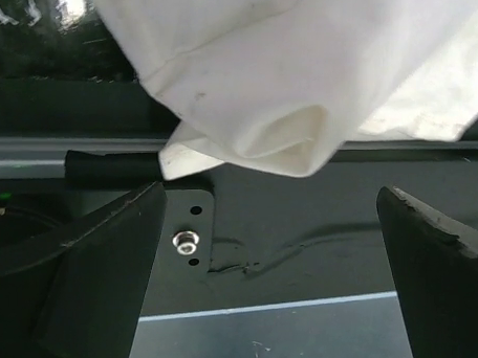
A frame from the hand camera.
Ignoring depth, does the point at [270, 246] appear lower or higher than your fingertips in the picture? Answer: Lower.
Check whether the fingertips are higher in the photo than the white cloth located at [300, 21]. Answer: No.
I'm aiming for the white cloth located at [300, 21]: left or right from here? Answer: Right.
